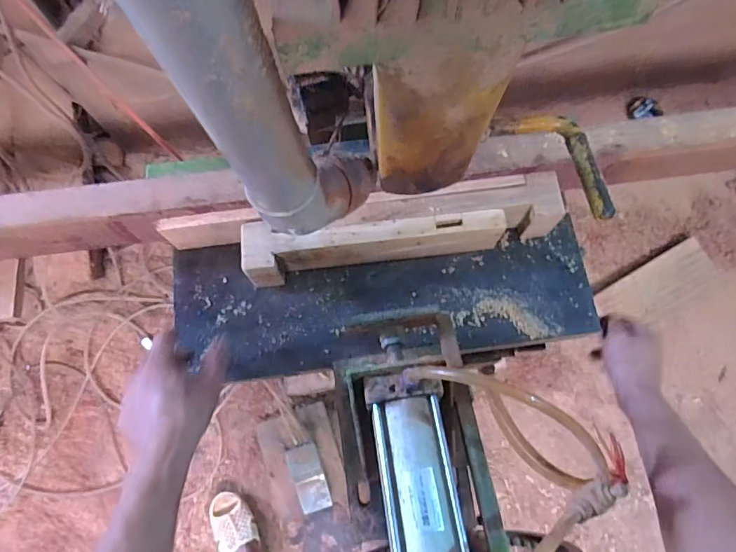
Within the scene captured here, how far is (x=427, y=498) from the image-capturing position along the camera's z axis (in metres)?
0.415

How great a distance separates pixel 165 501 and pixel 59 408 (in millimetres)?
1071

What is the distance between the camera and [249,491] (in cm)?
122.1

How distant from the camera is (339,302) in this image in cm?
60.7

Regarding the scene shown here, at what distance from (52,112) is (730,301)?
1.747m

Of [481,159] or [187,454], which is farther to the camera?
[481,159]

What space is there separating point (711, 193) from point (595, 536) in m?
1.010

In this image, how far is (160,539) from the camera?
38.3 centimetres

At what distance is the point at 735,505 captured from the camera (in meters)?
0.401

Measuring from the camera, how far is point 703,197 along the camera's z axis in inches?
54.76

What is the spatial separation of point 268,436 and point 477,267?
85.5 centimetres

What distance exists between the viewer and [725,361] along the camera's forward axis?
1.261m

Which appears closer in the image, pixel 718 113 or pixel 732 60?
pixel 718 113

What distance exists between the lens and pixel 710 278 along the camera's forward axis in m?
1.272

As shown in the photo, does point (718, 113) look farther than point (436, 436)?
Yes

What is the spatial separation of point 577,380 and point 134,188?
1.157 m

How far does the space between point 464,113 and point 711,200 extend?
1470 millimetres

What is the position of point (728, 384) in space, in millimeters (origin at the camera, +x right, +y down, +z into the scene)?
(942, 283, 1247)

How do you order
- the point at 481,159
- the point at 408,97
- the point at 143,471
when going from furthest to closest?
the point at 481,159 → the point at 143,471 → the point at 408,97

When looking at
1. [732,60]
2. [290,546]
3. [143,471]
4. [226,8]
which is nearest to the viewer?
[226,8]

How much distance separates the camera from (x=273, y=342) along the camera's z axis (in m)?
0.591

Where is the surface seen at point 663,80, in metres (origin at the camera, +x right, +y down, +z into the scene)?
(0.863, -0.572, 1.395)

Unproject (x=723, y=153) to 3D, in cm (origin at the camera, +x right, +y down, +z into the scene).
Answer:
(44.2, -15.2, 59.3)
